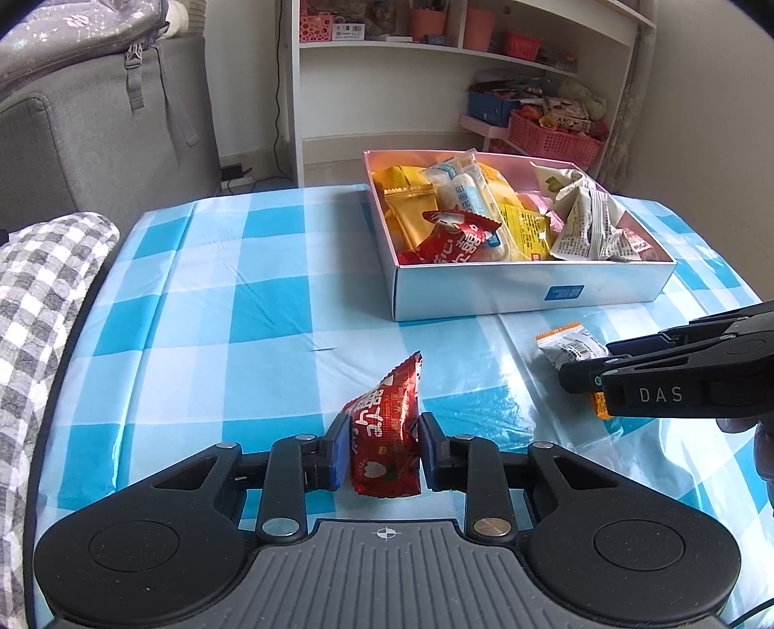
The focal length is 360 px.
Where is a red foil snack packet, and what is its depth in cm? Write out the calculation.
Location: (387, 416)
Edges: (380, 498), (382, 379)
Size in the image = √((382 − 380)² + (498 − 379)²) = 119 px
True size ≈ 5.0 cm
Depth = focal length × true size ÷ size in the image = 360 × 5.0 ÷ 119 = 15.1 cm
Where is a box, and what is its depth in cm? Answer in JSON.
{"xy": [532, 290], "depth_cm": 23.4}
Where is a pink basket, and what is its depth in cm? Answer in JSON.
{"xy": [557, 138], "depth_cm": 87.9}
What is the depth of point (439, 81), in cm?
105.0
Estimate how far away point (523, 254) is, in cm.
24.5
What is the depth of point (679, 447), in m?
0.174
